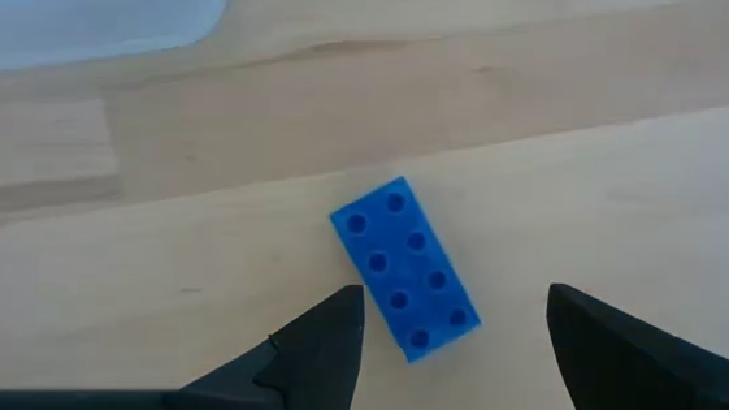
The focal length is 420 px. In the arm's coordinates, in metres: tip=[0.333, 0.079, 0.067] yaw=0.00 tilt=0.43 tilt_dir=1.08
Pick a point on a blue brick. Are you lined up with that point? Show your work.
Blue brick: pixel (407, 266)
Spot straight below the gripper: (410, 286)
Gap right in the image ~ -0.001 m
Gap up in the image ~ 0.008 m
Image right, in the arm's axes = (cos(yaw), sin(yaw)) = (cos(0.00), sin(0.00)) = (1.000, 0.000)
Image up, in the arm's axes = (-sin(yaw), cos(yaw)) = (0.000, 1.000)
Move = gap right * image right + gap up * image up = -0.001 * (1.000, 0.000) + 0.008 * (0.000, 1.000) = (-0.001, 0.008) m
Goal = tip + move = (0.333, 0.079) + (-0.001, 0.008) = (0.332, 0.087) m
Distance to move = sqrt((-0.001)**2 + 0.008**2) = 0.008 m
Lined up (within 0.02 m)? 0.008 < 0.02, so yes
